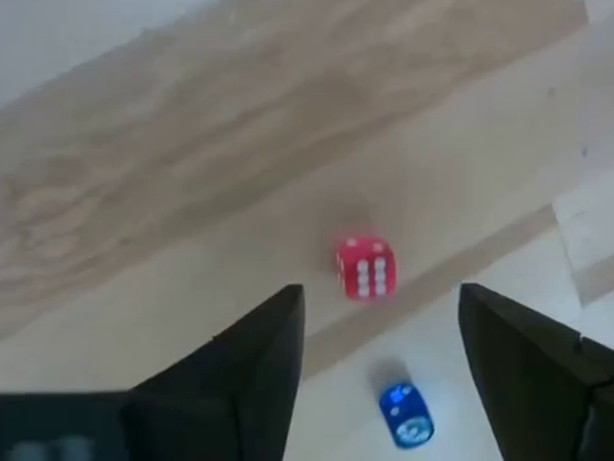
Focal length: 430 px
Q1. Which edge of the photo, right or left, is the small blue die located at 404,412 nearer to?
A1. right

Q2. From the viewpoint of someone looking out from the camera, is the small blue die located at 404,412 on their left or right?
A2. right

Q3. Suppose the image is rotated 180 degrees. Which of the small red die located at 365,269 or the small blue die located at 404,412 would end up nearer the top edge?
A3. the small blue die

